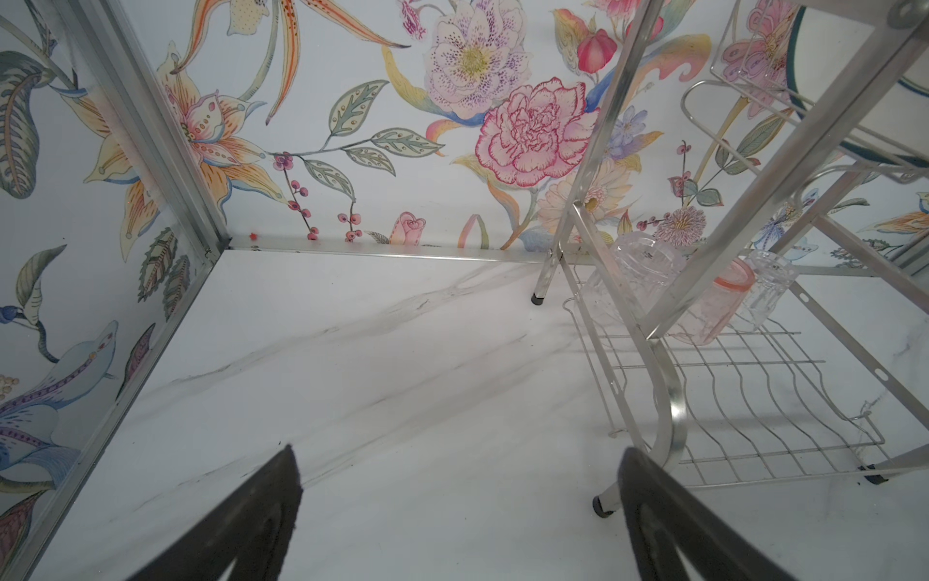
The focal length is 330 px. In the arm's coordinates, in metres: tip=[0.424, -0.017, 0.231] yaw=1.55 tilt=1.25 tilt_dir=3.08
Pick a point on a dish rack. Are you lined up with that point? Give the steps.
Dish rack: at (762, 428)
Spot straight below the gripper: (424, 570)
Gap right in the image: about 0.370 m
Gap up in the image: about 0.113 m
Image right, in the arm's axes = (cos(yaw), sin(yaw)) = (cos(1.55), sin(1.55)) = (0.021, 1.000)
Image up, in the arm's axes = (-sin(yaw), cos(yaw)) = (-1.000, 0.021)
Move = gap right * image right + gap up * image up = 0.370 * (0.021, 1.000) + 0.113 * (-1.000, 0.021) = (-0.105, 0.372) m
New position = tip + move = (0.424, -0.017) + (-0.105, 0.372) = (0.319, 0.355) m
Distance to move = sqrt((-0.105)^2 + 0.372^2) = 0.387 m
Lined up (within 0.02 m)? 0.387 >= 0.02, so no
